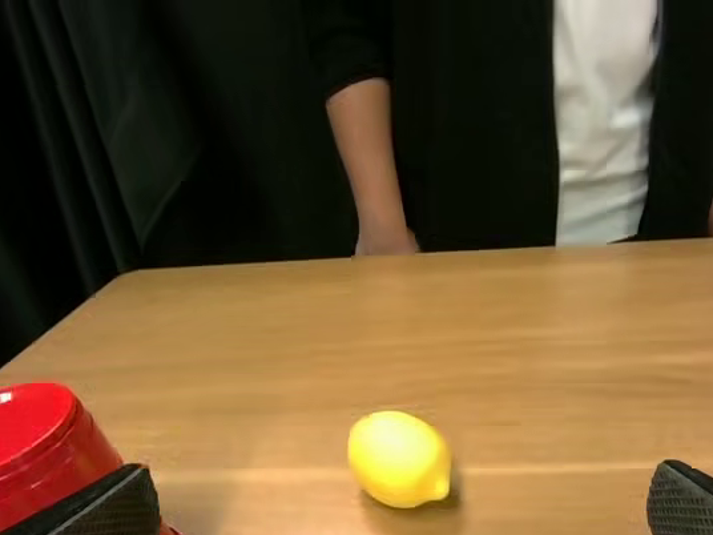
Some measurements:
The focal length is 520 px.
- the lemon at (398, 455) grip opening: 5.6 centimeters
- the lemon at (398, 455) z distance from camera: 27.5 centimeters
